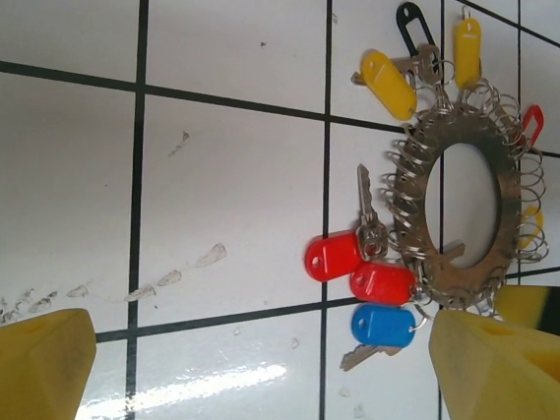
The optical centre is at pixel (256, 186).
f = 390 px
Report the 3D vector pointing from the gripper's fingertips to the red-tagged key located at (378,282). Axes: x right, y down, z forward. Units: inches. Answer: 2.6, 0.8, 4.9
